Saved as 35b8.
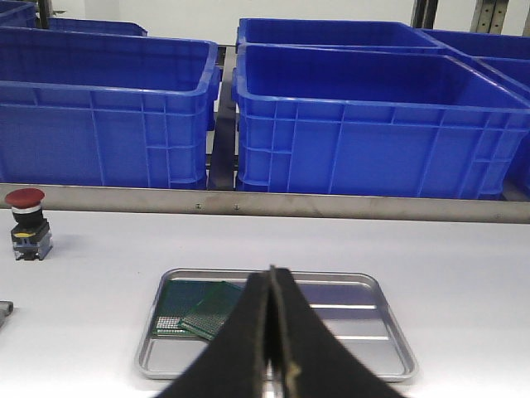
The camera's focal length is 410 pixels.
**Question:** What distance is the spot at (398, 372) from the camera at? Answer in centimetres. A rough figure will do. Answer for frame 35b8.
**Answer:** 35cm

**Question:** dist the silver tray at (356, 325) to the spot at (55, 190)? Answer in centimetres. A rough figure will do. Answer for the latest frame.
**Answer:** 45cm

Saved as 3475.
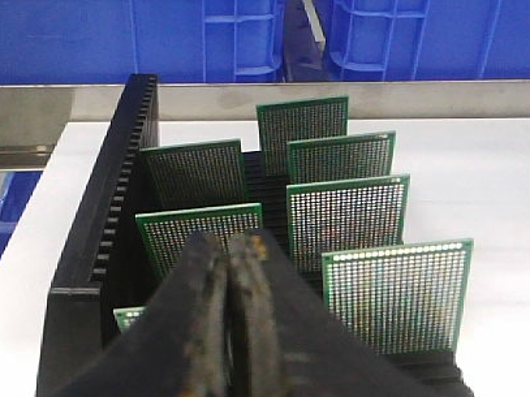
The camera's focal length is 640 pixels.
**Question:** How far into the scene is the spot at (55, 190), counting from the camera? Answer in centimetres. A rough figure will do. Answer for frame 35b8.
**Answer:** 58cm

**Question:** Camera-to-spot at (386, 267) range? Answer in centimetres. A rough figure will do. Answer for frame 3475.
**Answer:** 28cm

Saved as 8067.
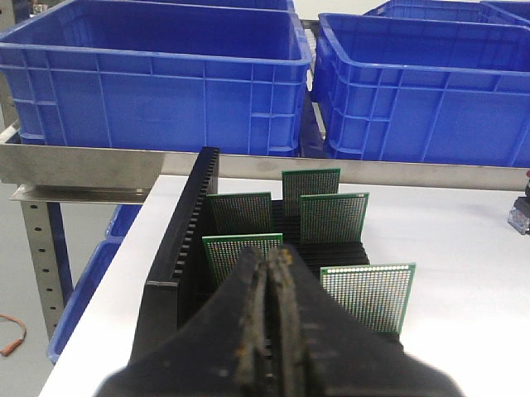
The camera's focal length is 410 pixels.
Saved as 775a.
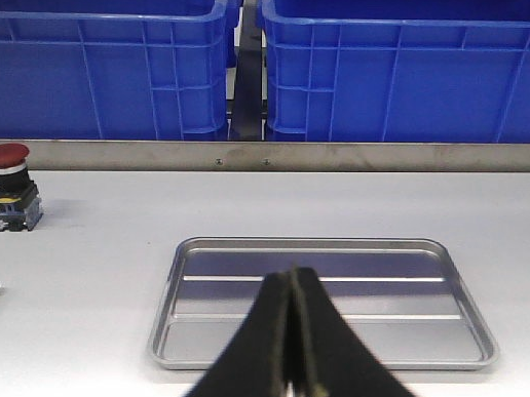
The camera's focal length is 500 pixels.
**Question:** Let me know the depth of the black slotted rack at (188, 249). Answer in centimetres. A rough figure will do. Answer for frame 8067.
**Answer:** 28cm

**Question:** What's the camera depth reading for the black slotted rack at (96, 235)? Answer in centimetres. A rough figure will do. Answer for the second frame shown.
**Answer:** 28cm

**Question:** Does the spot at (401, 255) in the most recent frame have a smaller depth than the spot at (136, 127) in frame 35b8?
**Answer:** yep

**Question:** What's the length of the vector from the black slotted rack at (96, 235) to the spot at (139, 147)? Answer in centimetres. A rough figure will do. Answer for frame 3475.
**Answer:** 10cm

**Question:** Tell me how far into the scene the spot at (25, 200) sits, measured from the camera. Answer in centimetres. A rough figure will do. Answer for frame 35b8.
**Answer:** 44cm

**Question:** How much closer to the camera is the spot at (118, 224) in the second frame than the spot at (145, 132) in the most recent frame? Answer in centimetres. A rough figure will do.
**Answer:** 30cm

